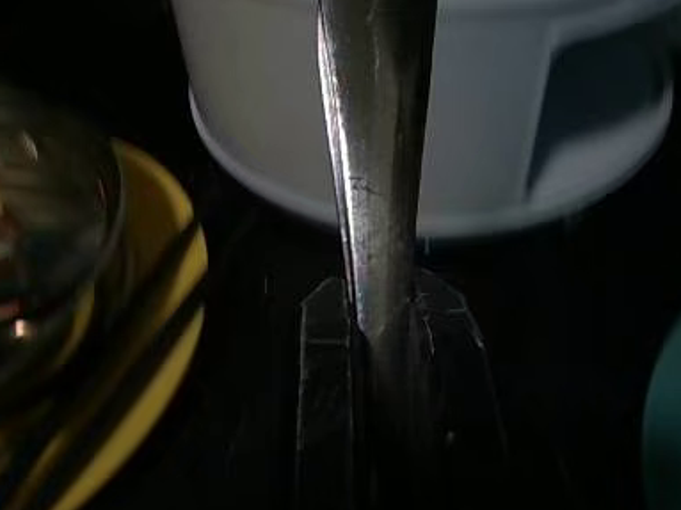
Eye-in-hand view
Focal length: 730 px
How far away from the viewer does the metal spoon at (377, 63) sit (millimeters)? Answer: 95 mm
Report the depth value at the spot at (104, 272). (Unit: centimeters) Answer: 23.9 cm
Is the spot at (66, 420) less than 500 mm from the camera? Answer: yes
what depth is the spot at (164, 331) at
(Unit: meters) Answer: 0.258 m
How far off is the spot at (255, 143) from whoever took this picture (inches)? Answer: 12.4 in
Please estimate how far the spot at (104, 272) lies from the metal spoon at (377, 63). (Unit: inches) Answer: 6.7 in
